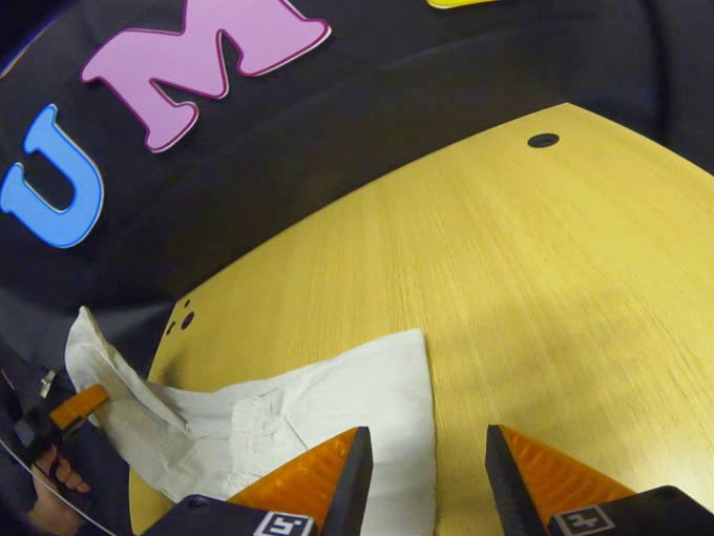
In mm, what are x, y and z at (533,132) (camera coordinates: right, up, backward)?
(299, 281, -495)

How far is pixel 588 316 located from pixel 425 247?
243mm

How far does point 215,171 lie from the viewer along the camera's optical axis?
23.11 inches

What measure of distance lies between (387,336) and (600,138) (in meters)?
0.48

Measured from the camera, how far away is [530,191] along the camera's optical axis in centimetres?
40.3

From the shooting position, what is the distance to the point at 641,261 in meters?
0.23

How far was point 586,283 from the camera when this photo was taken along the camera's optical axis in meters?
0.26

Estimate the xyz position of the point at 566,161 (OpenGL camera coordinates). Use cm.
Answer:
(29.8, 18.7, -40.4)

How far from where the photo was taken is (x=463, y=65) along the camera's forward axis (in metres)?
0.46

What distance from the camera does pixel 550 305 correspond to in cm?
26.7

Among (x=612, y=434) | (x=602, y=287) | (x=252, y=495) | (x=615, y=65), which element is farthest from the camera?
(x=615, y=65)

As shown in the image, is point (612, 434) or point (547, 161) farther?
point (547, 161)

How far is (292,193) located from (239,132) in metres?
0.18

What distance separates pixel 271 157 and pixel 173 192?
8.85 inches

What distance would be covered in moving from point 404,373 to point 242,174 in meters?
0.52

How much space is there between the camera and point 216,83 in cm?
44.6

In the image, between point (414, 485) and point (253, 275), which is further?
point (253, 275)

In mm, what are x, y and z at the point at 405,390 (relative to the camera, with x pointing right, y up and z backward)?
(40, -122, -275)

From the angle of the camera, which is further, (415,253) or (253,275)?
(253,275)

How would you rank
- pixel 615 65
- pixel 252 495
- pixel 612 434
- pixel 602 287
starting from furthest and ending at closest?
pixel 615 65 > pixel 602 287 > pixel 612 434 > pixel 252 495

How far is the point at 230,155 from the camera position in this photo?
0.56 m

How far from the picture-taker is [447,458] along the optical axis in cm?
22.1

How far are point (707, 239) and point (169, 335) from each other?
1087mm
